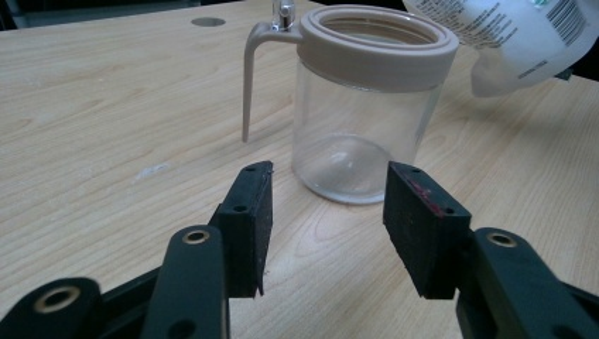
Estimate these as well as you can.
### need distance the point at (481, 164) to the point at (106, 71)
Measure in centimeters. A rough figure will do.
35 cm

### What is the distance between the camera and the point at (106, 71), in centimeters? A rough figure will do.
30 cm

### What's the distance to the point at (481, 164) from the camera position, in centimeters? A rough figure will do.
23 cm

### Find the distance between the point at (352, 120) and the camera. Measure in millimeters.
152 mm

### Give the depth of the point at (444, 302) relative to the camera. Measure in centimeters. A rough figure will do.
14 cm

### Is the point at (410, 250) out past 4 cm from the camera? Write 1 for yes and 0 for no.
1

